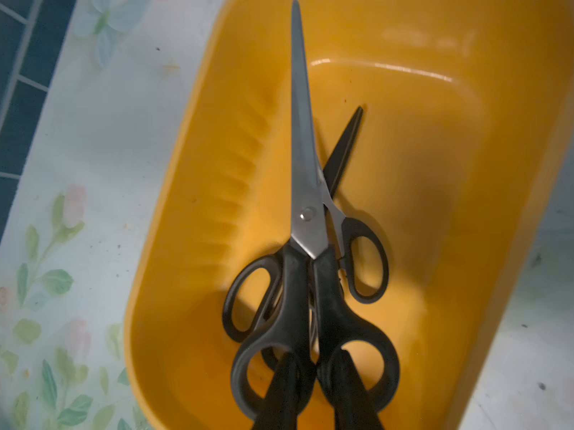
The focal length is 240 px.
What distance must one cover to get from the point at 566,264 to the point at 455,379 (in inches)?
3.48

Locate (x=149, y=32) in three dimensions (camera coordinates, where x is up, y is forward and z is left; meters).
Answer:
(0.175, 0.266, 0.140)

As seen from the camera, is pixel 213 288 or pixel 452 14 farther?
pixel 213 288

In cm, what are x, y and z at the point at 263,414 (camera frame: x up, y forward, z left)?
(-4.6, 5.9, 0.6)

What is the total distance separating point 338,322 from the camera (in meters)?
0.081

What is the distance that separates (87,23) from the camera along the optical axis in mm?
308

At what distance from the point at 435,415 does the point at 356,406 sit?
0.081 metres

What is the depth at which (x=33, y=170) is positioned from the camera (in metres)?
0.320

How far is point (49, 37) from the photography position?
0.327 m

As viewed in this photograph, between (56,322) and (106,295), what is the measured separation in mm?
82

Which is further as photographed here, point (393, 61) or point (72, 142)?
point (72, 142)

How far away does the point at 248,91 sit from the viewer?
0.523ft

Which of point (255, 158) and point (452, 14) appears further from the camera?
point (255, 158)

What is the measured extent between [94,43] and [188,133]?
272 millimetres

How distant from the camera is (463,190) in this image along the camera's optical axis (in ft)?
0.444

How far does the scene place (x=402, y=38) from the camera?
14.6 centimetres

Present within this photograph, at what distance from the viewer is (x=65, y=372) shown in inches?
10.49

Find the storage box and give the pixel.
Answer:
[521,111]
